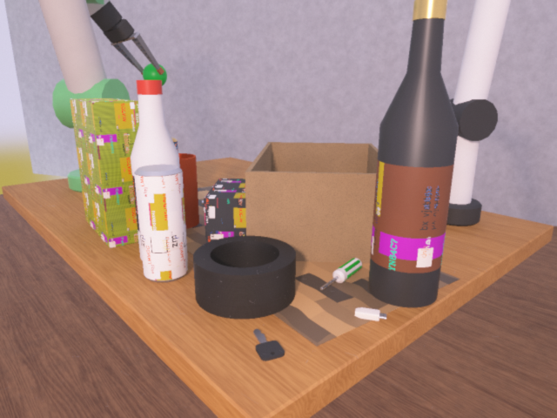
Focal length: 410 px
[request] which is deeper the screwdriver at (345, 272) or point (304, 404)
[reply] the screwdriver at (345, 272)
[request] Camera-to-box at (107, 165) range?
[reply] about 564 mm
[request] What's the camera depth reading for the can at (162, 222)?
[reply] about 464 mm
